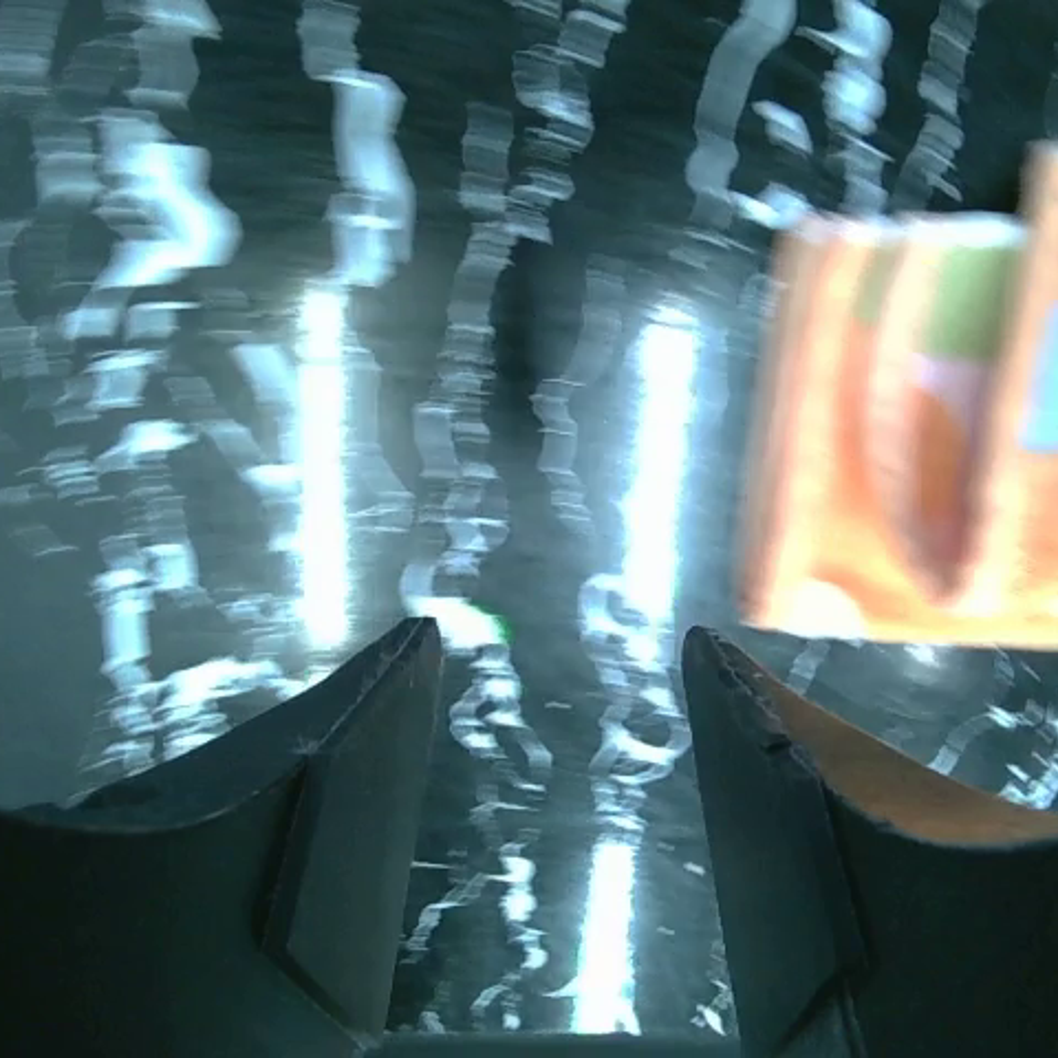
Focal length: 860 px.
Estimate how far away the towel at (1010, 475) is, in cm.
25.4
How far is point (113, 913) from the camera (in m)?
0.049
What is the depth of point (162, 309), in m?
0.230
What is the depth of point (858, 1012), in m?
0.067
